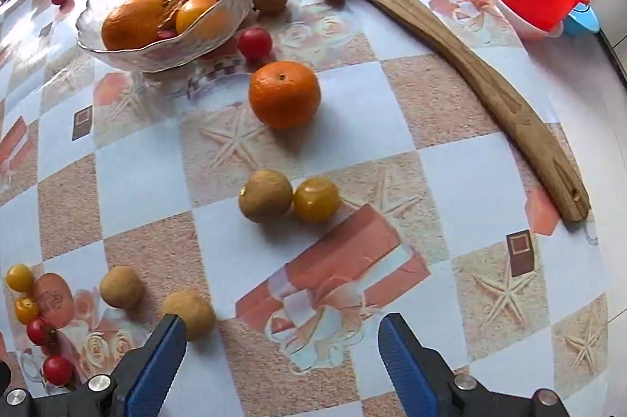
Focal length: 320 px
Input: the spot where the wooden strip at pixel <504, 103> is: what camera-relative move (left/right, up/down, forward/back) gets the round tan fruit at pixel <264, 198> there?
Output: 14.6 cm right, 6.4 cm up and 0.2 cm back
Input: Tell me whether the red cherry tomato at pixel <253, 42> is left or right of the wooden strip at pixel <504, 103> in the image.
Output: left
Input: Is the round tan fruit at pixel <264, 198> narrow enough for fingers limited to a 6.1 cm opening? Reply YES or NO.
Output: YES
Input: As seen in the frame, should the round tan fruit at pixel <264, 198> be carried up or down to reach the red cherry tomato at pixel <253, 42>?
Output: up
